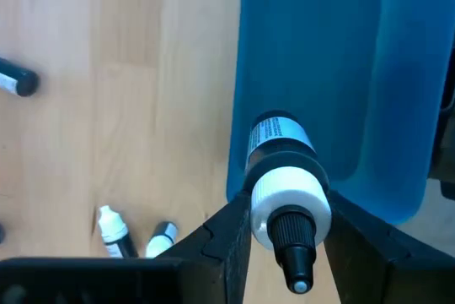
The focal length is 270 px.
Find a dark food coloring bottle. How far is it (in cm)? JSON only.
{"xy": [17, 79], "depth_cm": 18.0}
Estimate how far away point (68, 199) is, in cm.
21.2
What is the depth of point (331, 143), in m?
0.240
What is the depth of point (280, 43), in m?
0.222
